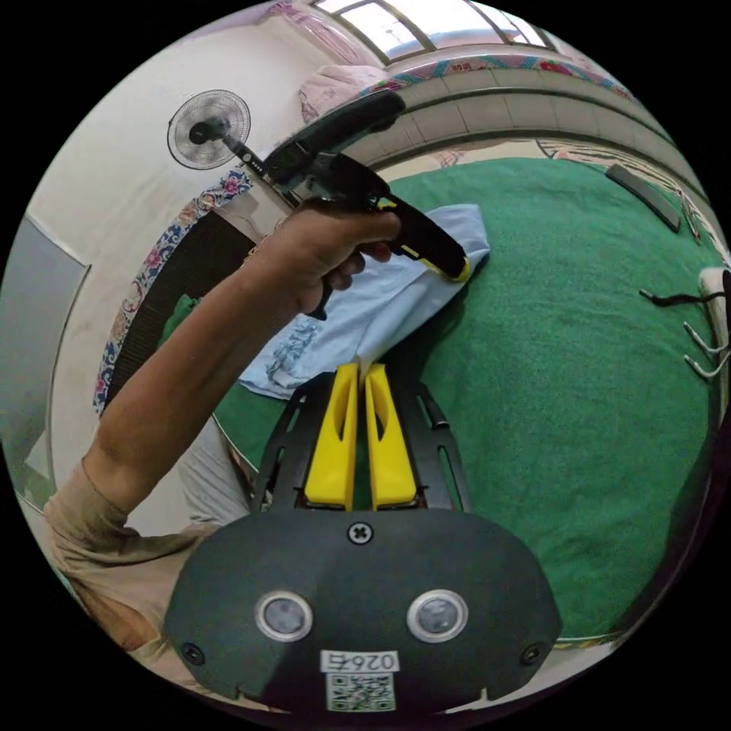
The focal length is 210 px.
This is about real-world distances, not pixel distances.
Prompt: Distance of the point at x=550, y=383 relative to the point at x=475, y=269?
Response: Around 19.2 cm, point to point.

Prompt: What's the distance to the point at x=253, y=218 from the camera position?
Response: Close to 132.9 cm.

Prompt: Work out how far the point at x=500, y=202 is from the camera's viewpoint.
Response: Around 28.3 cm.

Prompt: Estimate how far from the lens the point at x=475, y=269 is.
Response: It's about 27.3 cm away.

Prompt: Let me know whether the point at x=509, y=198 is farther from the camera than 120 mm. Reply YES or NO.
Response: YES.

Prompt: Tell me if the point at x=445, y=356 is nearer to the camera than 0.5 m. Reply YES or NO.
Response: YES.

